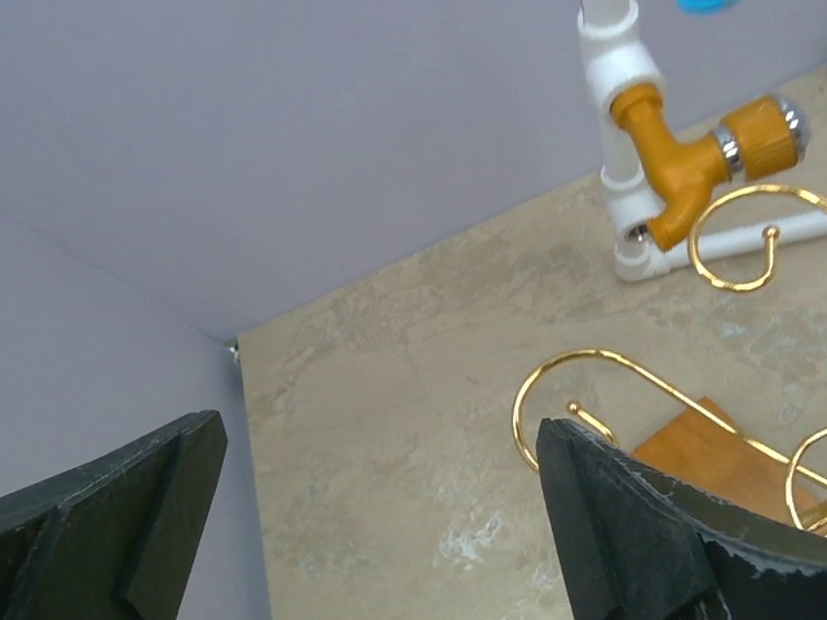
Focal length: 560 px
Were the photo reflected across its vertical midline, where would the orange tap seen at (756, 142) end up, left or right?
left
If this photo were flipped left-to-right, on which side would the orange tap seen at (756, 142) appear, right or left?
left
